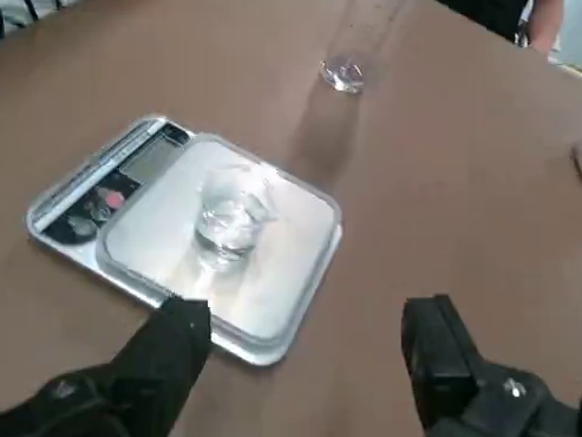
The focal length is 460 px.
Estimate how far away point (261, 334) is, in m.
0.309
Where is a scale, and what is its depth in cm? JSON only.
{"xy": [124, 188], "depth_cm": 35.4}
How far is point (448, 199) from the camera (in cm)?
50.9
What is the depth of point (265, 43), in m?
0.575
